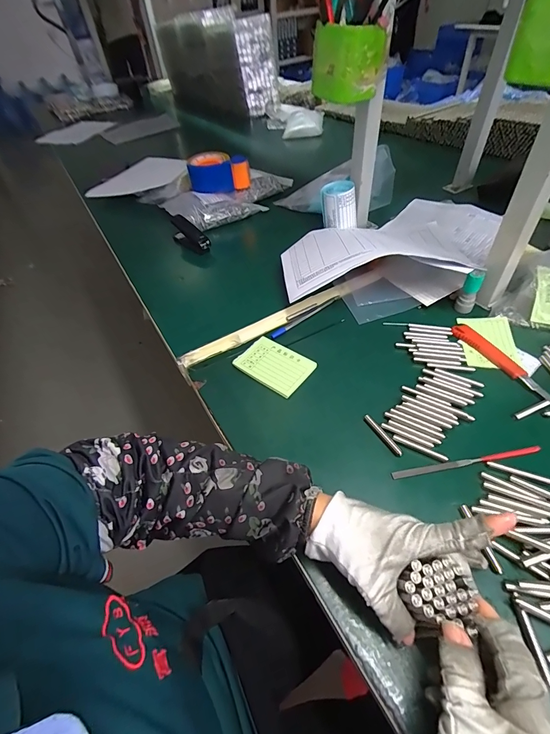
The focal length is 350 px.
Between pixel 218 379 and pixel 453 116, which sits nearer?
pixel 218 379

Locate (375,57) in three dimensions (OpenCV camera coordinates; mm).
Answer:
(140, -434, 493)

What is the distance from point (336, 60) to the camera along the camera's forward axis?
0.49m

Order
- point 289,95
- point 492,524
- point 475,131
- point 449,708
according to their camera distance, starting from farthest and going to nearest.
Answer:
point 289,95
point 475,131
point 492,524
point 449,708

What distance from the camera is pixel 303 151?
1299 millimetres

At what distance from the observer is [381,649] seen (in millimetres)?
277

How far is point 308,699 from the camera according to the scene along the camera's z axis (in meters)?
0.41

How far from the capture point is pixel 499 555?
313 mm

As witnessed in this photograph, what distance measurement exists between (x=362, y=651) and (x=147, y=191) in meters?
1.01

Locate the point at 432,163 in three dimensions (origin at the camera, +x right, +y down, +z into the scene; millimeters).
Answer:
(487, -629, 1085)

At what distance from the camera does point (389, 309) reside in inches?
21.71

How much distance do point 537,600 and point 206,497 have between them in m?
0.28

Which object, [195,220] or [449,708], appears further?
[195,220]

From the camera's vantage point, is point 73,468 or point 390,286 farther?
point 390,286

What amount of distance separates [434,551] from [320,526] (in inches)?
3.39

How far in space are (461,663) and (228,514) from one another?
0.617 ft

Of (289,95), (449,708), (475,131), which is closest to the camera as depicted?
(449,708)

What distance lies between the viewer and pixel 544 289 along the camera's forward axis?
0.50m

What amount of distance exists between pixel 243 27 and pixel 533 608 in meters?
1.96

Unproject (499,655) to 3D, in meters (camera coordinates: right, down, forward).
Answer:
(0.140, 0.180, 0.219)

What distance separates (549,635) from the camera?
27.7 cm

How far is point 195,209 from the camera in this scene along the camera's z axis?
80.0cm

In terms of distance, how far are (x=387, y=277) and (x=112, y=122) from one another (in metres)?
2.05
